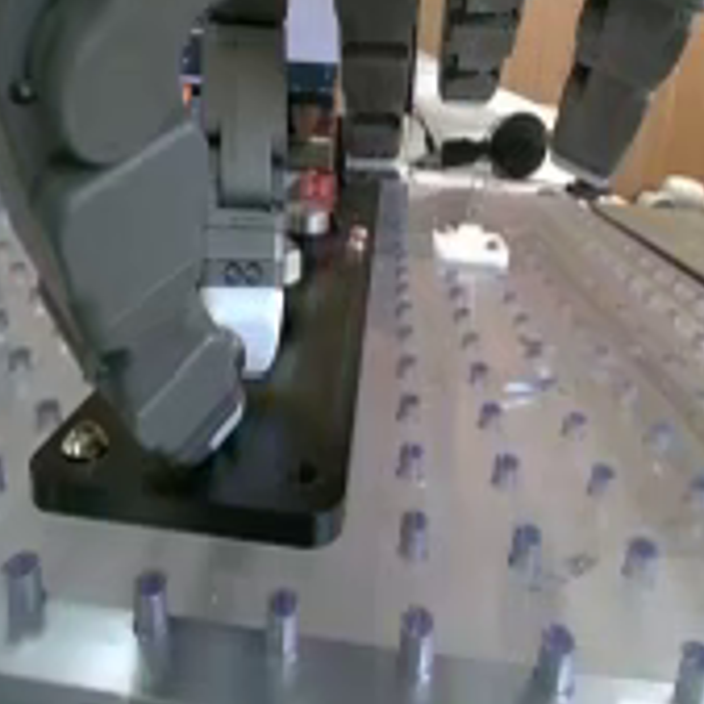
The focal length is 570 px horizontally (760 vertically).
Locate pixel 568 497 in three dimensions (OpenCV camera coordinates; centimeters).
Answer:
(5.3, 2.7, 14.1)

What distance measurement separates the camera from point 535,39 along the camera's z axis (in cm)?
249.7

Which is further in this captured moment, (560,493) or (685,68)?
(685,68)

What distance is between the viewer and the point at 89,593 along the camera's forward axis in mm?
107

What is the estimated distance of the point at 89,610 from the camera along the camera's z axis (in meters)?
0.10

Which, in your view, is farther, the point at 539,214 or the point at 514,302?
the point at 539,214

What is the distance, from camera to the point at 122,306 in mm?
77

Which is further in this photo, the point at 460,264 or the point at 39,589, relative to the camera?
the point at 460,264

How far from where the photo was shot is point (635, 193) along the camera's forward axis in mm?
2690

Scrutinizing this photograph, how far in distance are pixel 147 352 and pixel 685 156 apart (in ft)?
10.34

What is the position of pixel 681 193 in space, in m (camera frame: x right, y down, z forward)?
(1.454, -0.529, 2.489)

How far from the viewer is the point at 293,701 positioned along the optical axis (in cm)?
9.2

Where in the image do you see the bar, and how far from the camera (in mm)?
[302, 468], 131 mm

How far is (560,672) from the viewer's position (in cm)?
9.7

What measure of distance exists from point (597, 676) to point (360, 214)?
278mm

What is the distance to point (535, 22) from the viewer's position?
2482 millimetres

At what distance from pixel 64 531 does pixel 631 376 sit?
180 mm

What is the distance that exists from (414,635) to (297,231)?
0.618 feet
